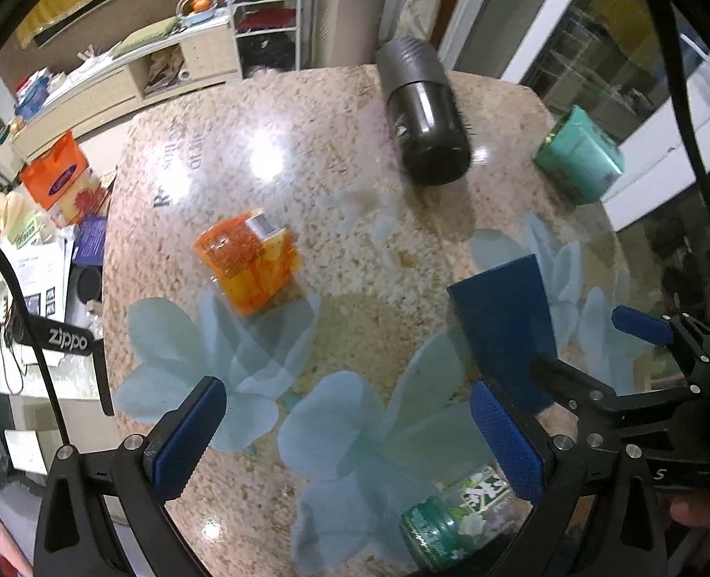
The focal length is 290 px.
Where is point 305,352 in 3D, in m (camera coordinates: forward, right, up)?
(0.216, -0.037, -0.048)

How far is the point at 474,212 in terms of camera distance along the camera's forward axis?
0.27 m

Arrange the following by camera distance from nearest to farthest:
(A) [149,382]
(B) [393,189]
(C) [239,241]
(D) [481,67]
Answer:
(C) [239,241] < (A) [149,382] < (B) [393,189] < (D) [481,67]

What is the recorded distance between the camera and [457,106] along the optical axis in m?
0.23

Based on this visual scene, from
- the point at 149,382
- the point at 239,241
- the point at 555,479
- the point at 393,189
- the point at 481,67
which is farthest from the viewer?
the point at 481,67

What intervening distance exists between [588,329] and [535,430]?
0.928 ft

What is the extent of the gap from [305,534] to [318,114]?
1.341 ft

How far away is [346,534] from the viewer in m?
0.18

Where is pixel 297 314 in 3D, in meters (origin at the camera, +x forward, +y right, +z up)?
(0.223, -0.045, -0.020)

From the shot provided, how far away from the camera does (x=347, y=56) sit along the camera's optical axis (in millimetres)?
1159

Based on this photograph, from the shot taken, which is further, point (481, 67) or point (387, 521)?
point (481, 67)

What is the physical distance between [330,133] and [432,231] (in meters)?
0.15

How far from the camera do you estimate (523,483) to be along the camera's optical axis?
0.06 m

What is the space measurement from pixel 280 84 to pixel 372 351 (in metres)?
0.33

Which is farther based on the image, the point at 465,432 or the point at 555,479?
the point at 465,432

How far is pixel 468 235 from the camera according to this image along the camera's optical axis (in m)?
0.26

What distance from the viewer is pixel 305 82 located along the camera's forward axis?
0.30 meters

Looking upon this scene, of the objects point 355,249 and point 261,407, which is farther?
point 355,249

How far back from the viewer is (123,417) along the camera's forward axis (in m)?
0.18

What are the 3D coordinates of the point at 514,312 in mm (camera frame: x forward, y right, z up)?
(185, 113, -16)

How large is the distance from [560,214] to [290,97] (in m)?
0.36

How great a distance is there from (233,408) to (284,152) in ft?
0.78

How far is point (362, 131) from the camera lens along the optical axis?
281mm
